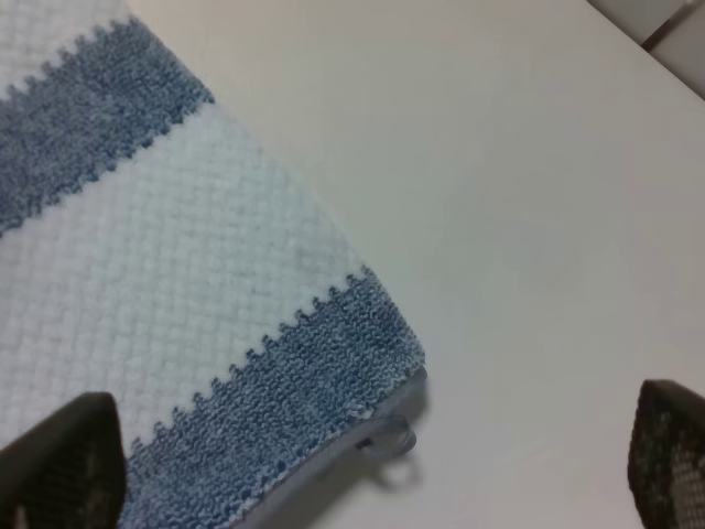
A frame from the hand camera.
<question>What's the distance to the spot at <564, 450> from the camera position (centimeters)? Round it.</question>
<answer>31 centimeters.</answer>
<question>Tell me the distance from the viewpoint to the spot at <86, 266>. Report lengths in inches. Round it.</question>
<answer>10 inches.</answer>
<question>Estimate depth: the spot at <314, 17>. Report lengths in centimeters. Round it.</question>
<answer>34 centimeters.</answer>
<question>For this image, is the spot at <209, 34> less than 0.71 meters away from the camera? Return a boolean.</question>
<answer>True</answer>
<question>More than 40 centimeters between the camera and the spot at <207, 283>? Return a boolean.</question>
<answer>False</answer>
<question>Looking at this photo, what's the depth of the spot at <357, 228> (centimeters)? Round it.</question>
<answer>31 centimeters.</answer>
